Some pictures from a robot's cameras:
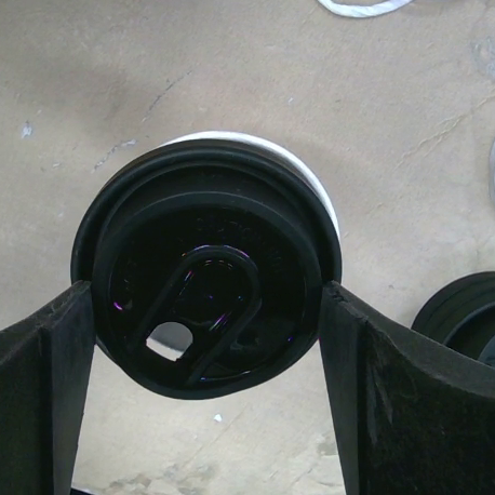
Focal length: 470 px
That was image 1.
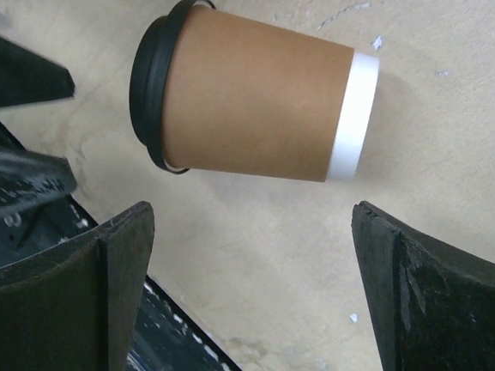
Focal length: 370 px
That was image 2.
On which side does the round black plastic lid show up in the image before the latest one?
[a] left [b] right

b

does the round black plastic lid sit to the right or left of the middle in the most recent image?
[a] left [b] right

a

